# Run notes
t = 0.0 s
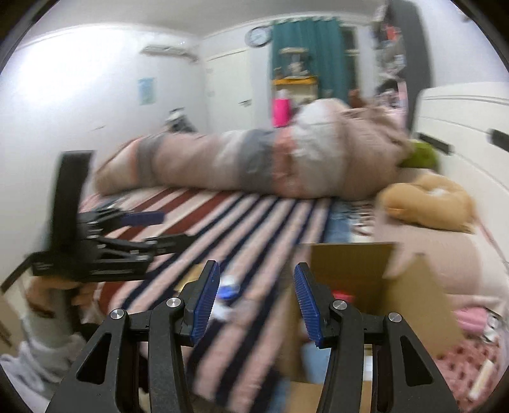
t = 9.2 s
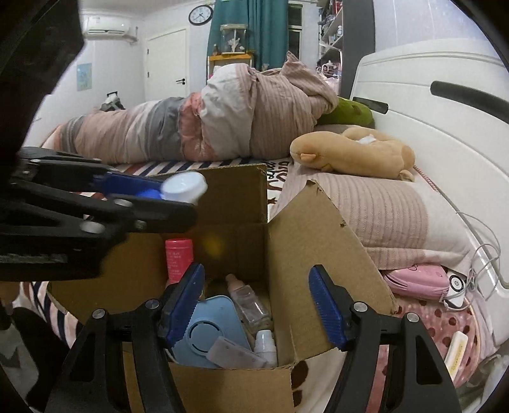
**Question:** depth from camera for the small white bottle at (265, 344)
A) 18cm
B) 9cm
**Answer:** A

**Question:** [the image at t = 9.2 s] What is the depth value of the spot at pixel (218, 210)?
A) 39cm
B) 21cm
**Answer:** B

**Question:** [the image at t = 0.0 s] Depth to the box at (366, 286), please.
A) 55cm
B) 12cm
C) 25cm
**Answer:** C

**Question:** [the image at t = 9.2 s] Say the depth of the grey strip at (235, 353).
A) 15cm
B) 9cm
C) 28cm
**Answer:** A

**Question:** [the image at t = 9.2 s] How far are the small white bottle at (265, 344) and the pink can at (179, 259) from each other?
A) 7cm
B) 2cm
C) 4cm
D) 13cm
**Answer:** D

